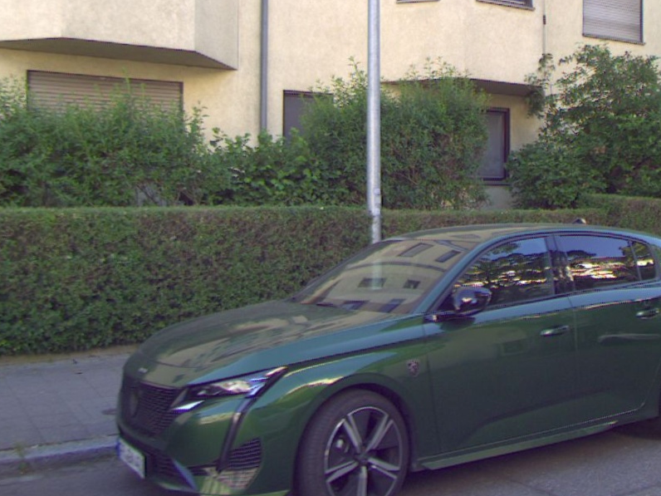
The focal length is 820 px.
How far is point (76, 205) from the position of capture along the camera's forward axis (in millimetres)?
8803

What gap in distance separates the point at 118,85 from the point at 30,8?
5.43ft

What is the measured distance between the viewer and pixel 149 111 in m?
11.2

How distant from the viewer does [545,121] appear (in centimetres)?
1323

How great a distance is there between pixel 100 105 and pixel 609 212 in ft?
23.1

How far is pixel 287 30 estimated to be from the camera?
39.6 ft

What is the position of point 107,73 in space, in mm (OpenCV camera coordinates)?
(-2956, -2232, 10802)

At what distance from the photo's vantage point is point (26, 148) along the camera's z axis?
890 centimetres

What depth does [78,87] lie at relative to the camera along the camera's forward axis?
10.6 metres

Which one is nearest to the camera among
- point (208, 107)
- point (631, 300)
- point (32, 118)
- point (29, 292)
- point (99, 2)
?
point (631, 300)

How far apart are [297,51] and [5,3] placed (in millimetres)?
4196

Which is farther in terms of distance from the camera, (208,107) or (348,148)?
(208,107)

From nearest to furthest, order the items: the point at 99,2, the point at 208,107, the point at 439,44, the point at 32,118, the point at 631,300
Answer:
the point at 631,300
the point at 32,118
the point at 99,2
the point at 208,107
the point at 439,44

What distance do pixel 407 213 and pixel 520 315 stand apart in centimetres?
469

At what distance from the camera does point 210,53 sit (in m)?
10.9

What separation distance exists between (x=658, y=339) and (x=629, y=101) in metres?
7.21

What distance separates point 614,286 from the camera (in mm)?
5333

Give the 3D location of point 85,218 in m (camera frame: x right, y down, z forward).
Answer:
(-2.26, -0.26, 7.60)

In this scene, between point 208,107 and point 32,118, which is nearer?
point 32,118

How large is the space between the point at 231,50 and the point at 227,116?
904 mm

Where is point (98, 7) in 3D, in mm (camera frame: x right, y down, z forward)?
(-2775, -2765, 9679)

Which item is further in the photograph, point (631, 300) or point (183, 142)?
point (183, 142)

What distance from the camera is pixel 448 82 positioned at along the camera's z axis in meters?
13.3
